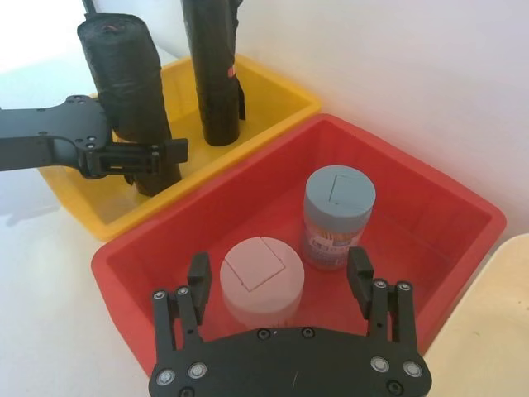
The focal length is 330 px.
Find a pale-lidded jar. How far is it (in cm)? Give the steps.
Pixel: (258, 277)
Opposite edges: (221, 283), (304, 279)
Size in the image = sqrt((304 - 221)**2 + (283 - 279)**2) = 83 px
True size ~ 4.7 cm
Depth = focal length * true size / size in the image = 330 * 4.7 / 83 = 18.7 cm
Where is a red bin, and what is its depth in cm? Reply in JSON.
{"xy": [463, 215], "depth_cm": 24.6}
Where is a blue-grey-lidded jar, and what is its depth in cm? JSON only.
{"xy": [339, 199], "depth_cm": 22.0}
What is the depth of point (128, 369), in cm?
22.9
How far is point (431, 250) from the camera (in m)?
0.28
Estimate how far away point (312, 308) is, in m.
0.26
